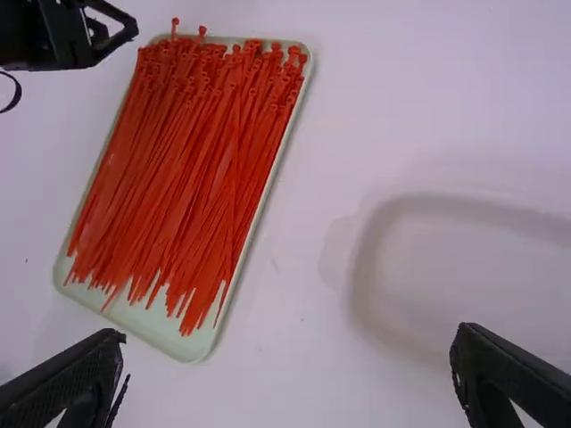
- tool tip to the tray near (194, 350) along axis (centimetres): 19.8
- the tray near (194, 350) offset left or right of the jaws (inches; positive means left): 3.9
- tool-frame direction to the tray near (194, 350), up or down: down
